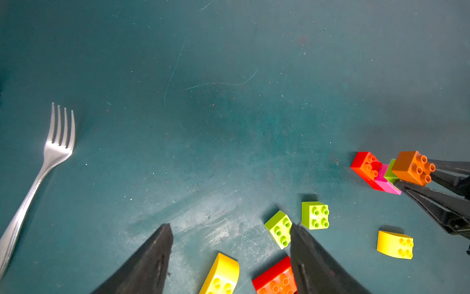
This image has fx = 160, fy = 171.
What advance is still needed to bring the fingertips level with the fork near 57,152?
About 0.097 metres.
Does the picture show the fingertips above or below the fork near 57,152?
Below.
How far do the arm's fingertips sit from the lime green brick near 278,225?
About 0.155 metres.
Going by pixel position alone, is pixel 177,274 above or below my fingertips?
Below.
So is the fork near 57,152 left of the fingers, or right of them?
Left.
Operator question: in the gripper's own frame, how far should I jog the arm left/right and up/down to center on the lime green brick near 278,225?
0.062 metres right, then 0.108 metres down.
